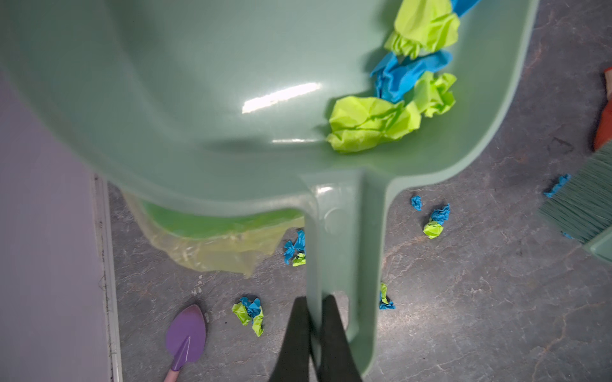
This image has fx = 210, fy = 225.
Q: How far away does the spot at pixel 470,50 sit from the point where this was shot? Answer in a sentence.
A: From the lens, the spot at pixel 470,50 is about 91 mm away.
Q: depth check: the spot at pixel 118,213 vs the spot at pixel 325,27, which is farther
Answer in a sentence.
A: In this photo, of the spot at pixel 118,213 and the spot at pixel 325,27, the more distant one is the spot at pixel 118,213.
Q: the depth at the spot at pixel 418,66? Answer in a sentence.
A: The spot at pixel 418,66 has a depth from the camera of 93 mm.
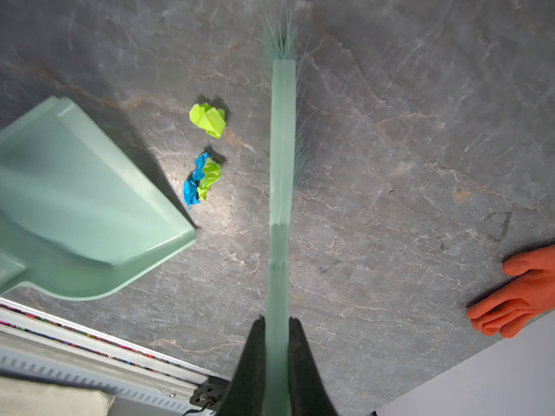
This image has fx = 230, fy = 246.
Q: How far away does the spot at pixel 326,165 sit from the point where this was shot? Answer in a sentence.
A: From the lens, the spot at pixel 326,165 is about 217 mm away.
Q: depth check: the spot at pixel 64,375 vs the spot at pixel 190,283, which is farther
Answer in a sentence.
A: In this photo, of the spot at pixel 64,375 and the spot at pixel 190,283, the more distant one is the spot at pixel 64,375.
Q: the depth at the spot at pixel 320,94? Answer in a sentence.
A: The spot at pixel 320,94 has a depth from the camera of 186 mm.
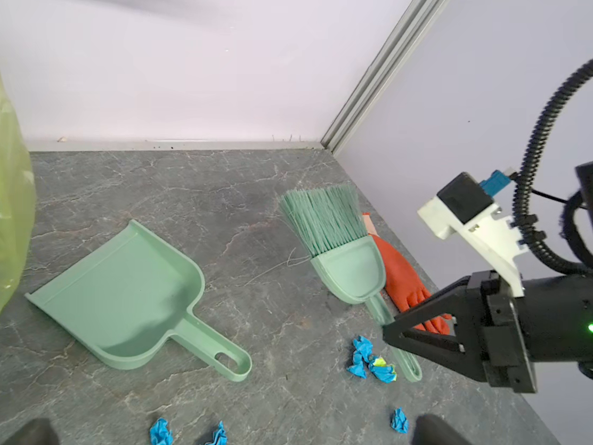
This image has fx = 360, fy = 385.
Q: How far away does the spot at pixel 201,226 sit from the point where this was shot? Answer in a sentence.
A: From the lens, the spot at pixel 201,226 is about 466 mm away.
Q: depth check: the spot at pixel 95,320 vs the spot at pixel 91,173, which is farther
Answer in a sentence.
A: In this photo, of the spot at pixel 95,320 and the spot at pixel 91,173, the more distant one is the spot at pixel 91,173.
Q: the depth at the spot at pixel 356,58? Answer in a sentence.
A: The spot at pixel 356,58 has a depth from the camera of 713 mm.
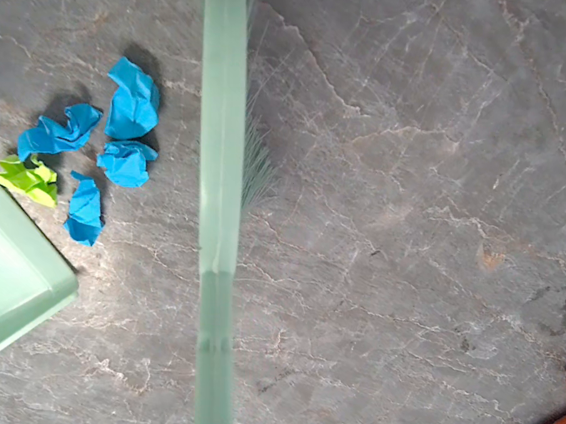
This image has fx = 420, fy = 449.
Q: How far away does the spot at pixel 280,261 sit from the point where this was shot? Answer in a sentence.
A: From the lens, the spot at pixel 280,261 is about 249 mm away.
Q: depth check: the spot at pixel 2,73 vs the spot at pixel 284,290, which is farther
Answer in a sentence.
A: In this photo, of the spot at pixel 2,73 and the spot at pixel 284,290, the more distant one is the spot at pixel 284,290.
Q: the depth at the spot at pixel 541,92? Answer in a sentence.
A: The spot at pixel 541,92 has a depth from the camera of 250 mm.
